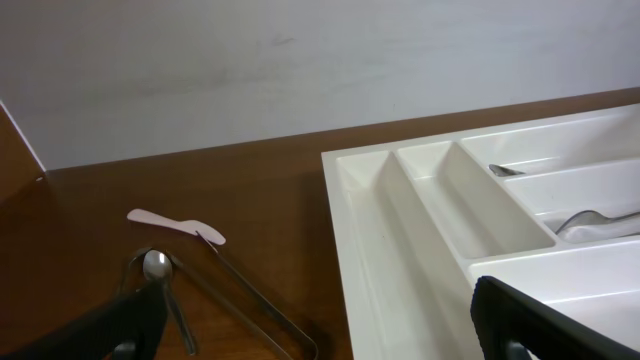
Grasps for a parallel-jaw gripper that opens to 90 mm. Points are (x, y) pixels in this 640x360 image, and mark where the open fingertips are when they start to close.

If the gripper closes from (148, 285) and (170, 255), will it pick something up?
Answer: Yes

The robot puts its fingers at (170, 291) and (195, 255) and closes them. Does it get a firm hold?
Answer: No

